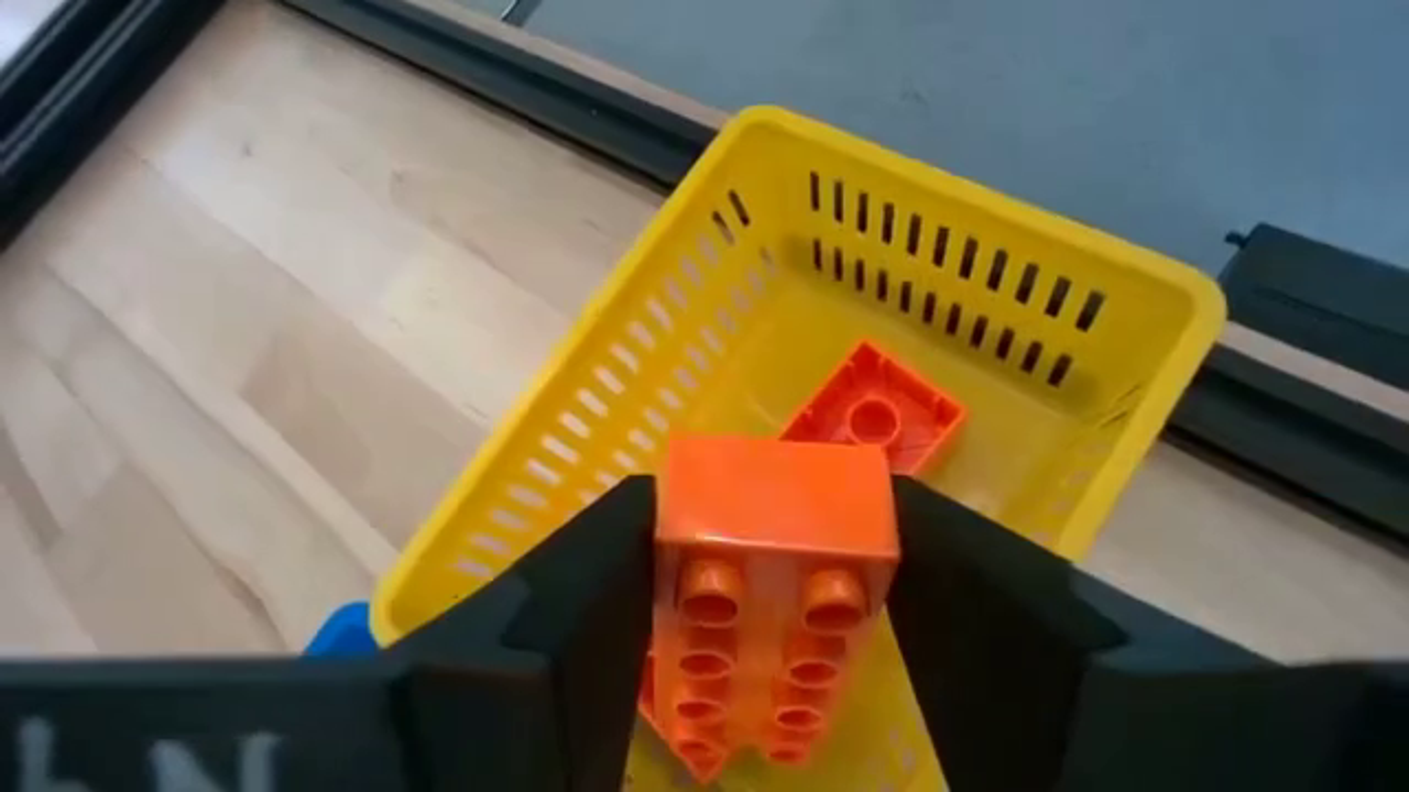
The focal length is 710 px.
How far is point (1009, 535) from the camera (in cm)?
8.4
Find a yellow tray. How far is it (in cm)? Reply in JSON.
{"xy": [820, 245], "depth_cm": 19.5}
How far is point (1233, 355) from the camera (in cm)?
15.8
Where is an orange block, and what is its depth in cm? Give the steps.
Pixel: (776, 518)
Edge pixels: (655, 604), (873, 621)
Apparent span = √((873 - 655)² + (621 - 604)²) = 219 px
Actual span ≈ 2.9 cm
Distance = focal length · actual span / apparent span = 710 · 2.9 / 219 = 9.4 cm
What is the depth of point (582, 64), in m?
0.258
